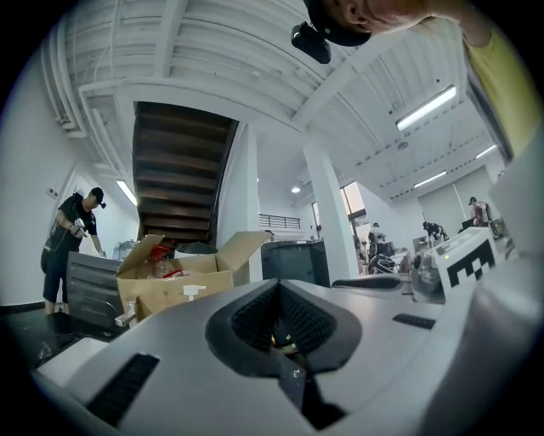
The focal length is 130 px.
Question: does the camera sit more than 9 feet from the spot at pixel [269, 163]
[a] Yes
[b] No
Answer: a

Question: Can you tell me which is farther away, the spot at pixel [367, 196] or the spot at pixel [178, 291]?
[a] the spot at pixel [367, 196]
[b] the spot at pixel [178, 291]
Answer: a

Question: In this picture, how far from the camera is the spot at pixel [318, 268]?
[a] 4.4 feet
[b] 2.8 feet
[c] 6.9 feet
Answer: a

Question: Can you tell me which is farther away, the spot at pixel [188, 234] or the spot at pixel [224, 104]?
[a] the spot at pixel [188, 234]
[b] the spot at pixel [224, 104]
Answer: a

